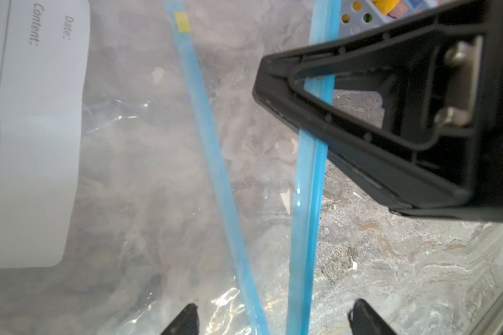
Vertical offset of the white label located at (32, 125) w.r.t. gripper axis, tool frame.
2.5 inches up
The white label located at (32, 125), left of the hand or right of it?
Left
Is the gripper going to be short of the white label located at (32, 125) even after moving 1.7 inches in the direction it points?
Yes
